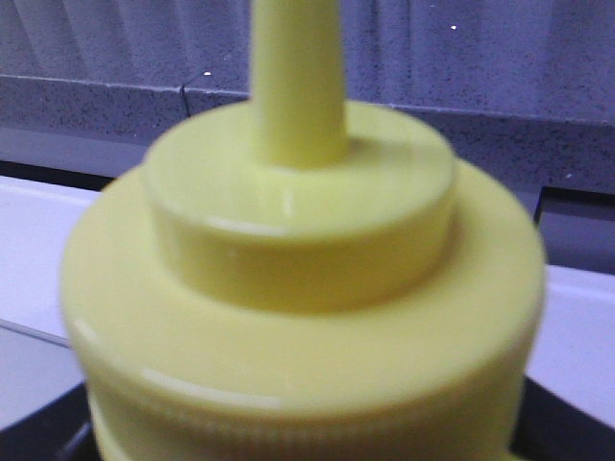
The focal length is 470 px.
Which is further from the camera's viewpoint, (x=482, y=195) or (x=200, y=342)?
(x=482, y=195)

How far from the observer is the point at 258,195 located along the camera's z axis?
0.057 metres

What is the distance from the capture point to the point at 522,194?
280 mm

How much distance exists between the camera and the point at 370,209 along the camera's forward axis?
0.183 ft

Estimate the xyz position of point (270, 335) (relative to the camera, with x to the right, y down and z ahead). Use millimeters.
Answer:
(-4, 13, 51)

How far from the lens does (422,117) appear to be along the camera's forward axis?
0.262m

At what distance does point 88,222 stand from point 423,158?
4.8 centimetres

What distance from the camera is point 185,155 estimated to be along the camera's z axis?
6.5cm

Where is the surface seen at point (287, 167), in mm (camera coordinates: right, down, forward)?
(-2, -7, 62)

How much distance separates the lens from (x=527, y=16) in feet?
1.313

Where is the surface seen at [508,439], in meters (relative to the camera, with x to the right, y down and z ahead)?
(0.026, 0.028, 0.060)

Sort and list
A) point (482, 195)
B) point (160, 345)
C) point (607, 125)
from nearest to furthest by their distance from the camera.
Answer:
point (160, 345) < point (482, 195) < point (607, 125)

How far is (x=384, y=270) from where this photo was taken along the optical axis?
5.6 centimetres

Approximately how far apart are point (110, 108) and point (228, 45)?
0.353ft

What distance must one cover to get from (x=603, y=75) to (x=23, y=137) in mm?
418

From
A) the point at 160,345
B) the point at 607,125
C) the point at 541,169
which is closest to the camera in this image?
the point at 160,345

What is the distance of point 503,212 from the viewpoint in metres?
0.071

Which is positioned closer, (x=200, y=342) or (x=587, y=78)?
(x=200, y=342)

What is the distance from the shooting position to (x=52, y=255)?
328 millimetres

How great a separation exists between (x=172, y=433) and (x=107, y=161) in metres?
0.359

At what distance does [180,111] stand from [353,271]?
11.20 inches

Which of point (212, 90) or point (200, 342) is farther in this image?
point (212, 90)

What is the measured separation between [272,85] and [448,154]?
0.092ft
